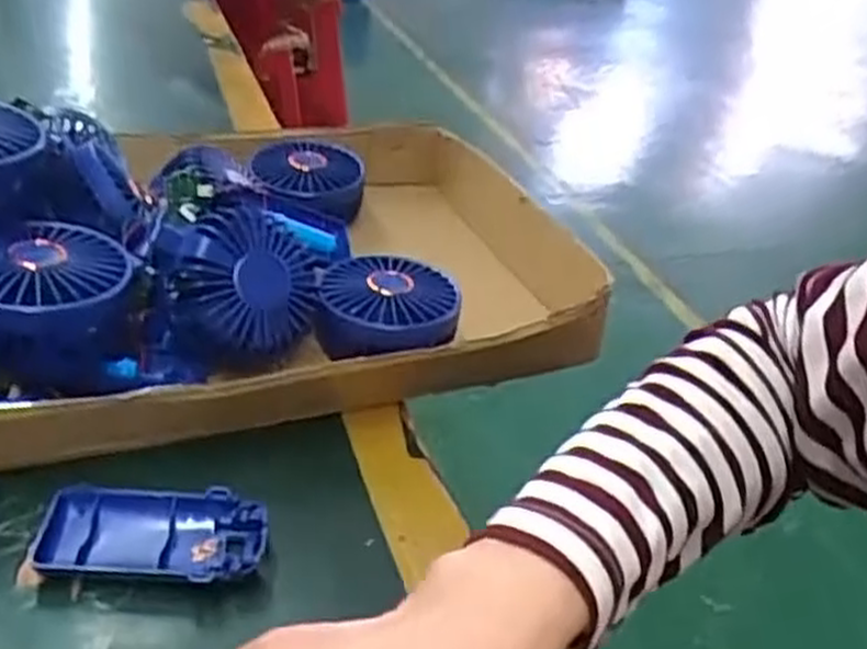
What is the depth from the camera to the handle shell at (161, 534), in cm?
38.3
